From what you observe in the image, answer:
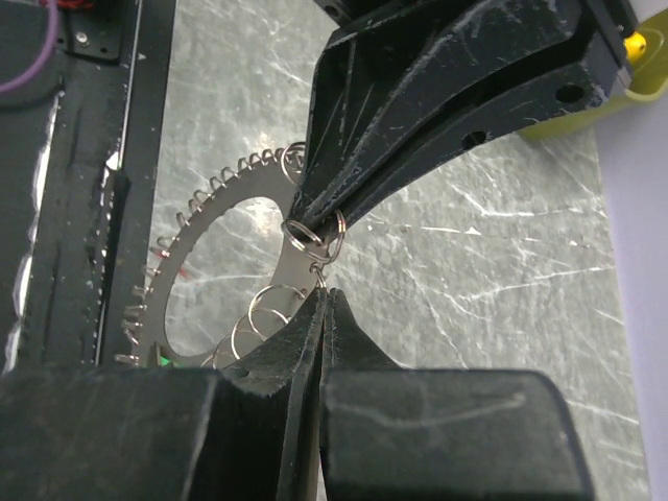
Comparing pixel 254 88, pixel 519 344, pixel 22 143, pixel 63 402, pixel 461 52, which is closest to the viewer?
pixel 63 402

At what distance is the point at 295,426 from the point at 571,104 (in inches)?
4.92

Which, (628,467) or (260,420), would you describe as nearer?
(260,420)

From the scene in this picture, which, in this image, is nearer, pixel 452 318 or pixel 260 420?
pixel 260 420

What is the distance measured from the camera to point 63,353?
378mm

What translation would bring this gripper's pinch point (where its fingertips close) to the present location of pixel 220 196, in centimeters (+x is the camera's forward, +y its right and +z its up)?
(6.8, -5.9, 4.6)

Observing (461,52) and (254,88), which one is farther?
(254,88)

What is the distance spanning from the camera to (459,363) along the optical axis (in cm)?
53.0

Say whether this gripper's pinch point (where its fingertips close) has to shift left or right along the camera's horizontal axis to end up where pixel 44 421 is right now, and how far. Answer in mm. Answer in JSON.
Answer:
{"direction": "left", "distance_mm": 18}

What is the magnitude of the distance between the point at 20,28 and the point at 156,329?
401 mm

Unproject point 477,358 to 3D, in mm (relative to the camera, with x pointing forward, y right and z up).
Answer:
(542, 180, -146)

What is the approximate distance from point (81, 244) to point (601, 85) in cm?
44.1

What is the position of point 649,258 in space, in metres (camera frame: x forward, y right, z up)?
(0.639, 0.485, -0.015)

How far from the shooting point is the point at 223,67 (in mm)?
501

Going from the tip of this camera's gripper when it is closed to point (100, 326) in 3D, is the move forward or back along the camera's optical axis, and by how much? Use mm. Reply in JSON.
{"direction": "forward", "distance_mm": 248}

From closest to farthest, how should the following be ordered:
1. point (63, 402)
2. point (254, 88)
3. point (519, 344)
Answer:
1. point (63, 402)
2. point (254, 88)
3. point (519, 344)

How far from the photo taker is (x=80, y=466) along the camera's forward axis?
3.0 centimetres

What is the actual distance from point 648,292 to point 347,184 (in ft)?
2.25

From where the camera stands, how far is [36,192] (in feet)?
1.30

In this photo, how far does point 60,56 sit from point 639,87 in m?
0.75

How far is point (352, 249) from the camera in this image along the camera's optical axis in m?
0.51

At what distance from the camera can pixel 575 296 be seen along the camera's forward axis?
0.63 meters

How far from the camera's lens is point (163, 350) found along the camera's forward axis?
0.779 ft

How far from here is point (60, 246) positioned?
39.5cm

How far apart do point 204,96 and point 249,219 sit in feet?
0.52

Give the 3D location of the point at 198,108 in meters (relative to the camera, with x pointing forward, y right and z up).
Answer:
(0.478, -0.167, 0.165)

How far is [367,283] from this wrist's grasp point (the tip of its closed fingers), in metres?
0.36
